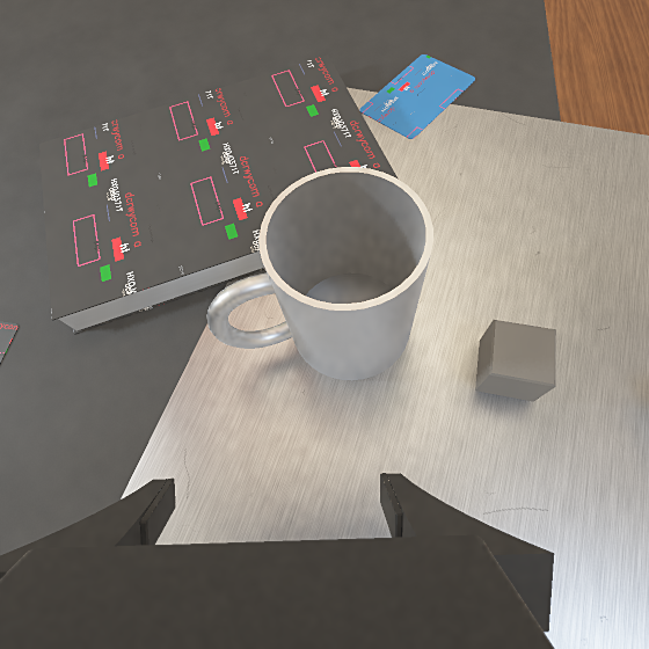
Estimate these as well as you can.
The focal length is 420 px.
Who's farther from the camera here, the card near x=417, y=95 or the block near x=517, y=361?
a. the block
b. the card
b
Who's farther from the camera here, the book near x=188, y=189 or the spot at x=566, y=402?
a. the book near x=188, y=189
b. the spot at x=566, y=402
a
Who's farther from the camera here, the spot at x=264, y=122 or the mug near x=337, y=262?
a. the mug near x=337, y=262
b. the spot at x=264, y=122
b
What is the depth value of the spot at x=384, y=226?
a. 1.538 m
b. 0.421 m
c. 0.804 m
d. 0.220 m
d
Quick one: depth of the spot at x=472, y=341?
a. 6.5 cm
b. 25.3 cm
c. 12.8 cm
b
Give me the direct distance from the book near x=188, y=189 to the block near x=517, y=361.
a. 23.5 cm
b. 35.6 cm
a
